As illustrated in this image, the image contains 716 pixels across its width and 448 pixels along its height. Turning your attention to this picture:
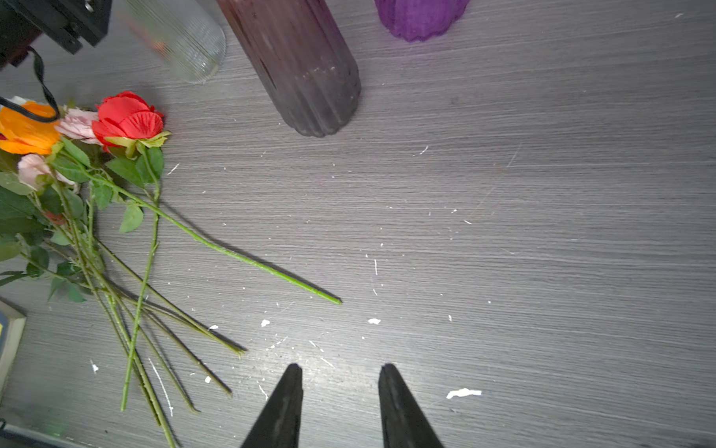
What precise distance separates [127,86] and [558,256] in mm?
609

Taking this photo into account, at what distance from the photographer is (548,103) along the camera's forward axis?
29.2 centimetres

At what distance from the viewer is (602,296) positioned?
10.63 inches

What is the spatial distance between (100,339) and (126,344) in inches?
1.92

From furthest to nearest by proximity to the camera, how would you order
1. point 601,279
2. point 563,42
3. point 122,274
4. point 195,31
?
1. point 122,274
2. point 195,31
3. point 563,42
4. point 601,279

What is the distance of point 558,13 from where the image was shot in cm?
29.7

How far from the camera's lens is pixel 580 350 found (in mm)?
269

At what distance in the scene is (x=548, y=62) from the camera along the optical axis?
294 millimetres

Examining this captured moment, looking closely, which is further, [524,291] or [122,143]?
[122,143]

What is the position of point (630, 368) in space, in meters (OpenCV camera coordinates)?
(0.252, 0.125, 0.262)

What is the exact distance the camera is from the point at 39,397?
374mm

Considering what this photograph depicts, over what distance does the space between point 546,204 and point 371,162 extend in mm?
188

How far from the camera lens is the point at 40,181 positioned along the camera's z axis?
34.9 centimetres

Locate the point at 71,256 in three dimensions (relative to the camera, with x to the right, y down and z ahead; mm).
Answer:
(-440, 46, 380)

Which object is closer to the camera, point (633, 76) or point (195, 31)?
point (633, 76)

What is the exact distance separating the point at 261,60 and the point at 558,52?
0.30 meters

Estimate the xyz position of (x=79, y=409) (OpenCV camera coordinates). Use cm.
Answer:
(-40.7, 25.4, 36.0)

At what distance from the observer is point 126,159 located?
0.33 meters

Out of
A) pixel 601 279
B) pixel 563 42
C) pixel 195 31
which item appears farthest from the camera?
pixel 195 31

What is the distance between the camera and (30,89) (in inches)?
16.54

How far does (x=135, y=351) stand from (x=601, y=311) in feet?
1.83

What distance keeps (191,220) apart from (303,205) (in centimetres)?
16.3
